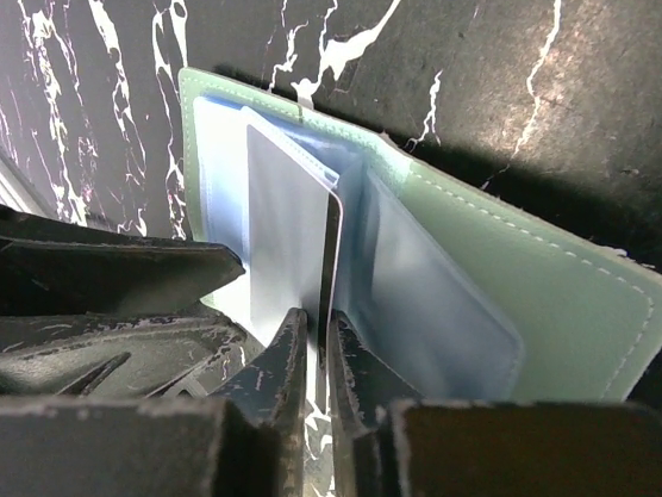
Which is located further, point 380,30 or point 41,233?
point 41,233

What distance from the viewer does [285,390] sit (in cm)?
8.5

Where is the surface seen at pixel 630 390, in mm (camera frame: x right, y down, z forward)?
(62, 29, 95)

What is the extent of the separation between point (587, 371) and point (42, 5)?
0.297 m

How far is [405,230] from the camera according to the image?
0.389 ft

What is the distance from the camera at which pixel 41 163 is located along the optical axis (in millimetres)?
345

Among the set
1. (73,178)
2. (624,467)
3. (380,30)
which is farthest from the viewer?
(73,178)

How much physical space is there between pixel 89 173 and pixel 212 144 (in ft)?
0.516

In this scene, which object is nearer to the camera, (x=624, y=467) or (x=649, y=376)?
(x=624, y=467)

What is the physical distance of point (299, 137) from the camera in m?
0.132

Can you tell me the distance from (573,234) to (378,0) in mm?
69

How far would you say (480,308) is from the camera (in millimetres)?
111

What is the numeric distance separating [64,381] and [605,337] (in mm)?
147

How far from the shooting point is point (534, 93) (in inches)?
3.67

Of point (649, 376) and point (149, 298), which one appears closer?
point (649, 376)

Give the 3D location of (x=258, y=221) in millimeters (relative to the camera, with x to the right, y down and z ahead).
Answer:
(-24, -9, 158)

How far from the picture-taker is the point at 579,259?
0.093 m

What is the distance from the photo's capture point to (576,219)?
0.096 metres

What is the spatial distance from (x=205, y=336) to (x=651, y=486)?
0.128m

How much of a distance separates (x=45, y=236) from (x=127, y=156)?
0.089 m

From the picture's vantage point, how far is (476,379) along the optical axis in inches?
4.65

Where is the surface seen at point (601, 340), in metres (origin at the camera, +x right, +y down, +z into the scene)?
(0.056, 0.019, 0.095)

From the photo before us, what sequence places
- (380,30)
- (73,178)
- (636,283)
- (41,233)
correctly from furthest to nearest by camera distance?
(73,178)
(41,233)
(380,30)
(636,283)
